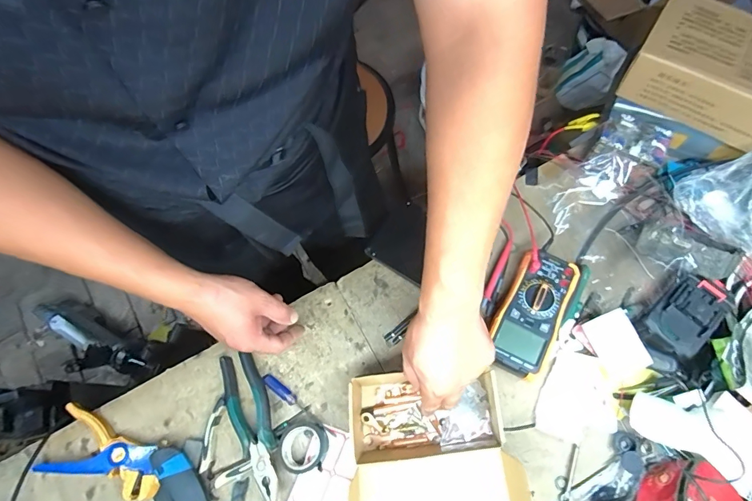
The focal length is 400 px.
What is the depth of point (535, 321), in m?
0.53
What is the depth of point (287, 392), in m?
0.55
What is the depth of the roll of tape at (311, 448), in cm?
52.6
